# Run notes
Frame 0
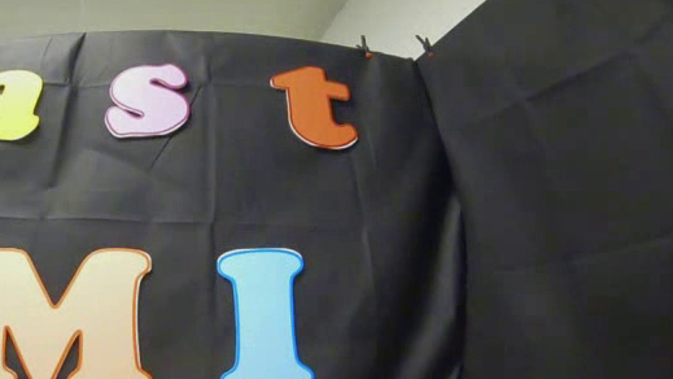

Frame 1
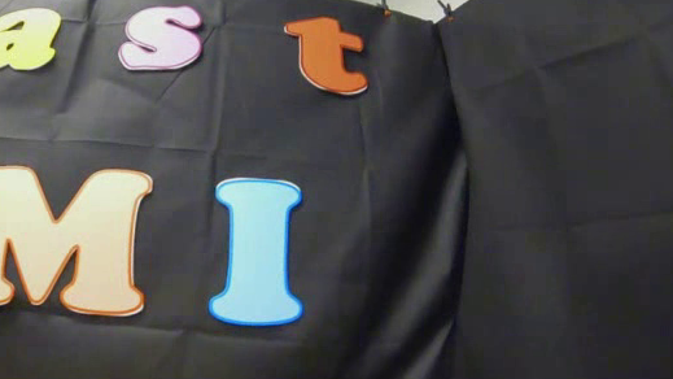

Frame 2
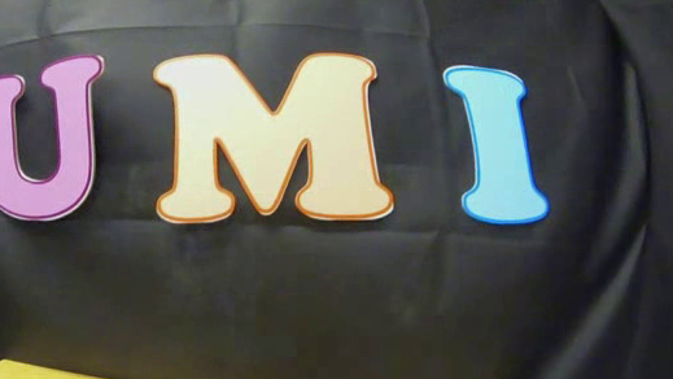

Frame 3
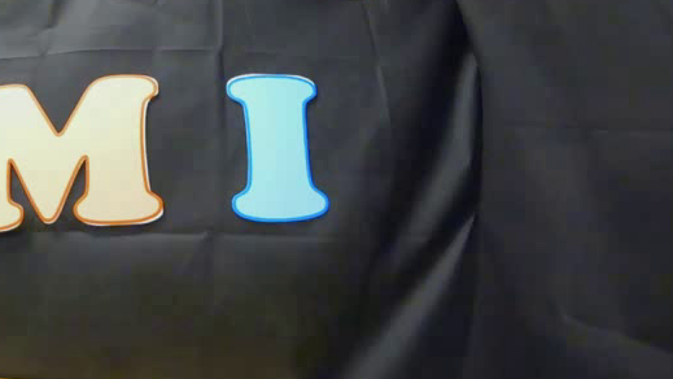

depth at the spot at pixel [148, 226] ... 655 mm
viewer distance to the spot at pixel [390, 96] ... 879 mm
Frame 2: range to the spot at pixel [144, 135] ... 621 mm
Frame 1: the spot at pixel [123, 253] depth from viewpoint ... 674 mm
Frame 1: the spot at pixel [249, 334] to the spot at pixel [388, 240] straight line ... 363 mm
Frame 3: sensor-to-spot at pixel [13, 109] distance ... 574 mm
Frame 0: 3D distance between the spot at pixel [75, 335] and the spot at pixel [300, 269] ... 453 mm
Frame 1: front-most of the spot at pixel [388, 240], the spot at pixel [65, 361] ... the spot at pixel [65, 361]
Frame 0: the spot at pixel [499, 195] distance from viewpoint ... 946 mm
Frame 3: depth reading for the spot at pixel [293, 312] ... 740 mm
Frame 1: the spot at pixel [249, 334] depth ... 705 mm
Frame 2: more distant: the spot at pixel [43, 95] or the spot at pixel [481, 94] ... the spot at pixel [481, 94]
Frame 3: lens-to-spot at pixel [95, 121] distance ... 642 mm
